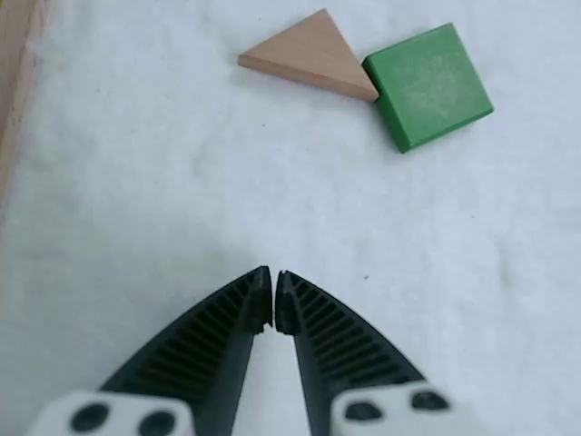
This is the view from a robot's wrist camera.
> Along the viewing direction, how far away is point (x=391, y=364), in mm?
The distance from the camera to point (x=391, y=364) is 87 millimeters.
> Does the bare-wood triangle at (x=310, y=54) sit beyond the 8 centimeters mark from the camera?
Yes.
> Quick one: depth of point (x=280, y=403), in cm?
Along the camera's viewing axis, point (x=280, y=403) is 13.4 centimeters out.
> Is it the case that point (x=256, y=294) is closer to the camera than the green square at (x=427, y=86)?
Yes.
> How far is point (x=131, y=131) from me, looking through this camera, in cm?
From the viewpoint of this photo, point (x=131, y=131) is 13.2 centimeters away.
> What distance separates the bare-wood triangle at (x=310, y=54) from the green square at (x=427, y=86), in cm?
The distance of the bare-wood triangle at (x=310, y=54) from the green square at (x=427, y=86) is about 4.1 centimeters.
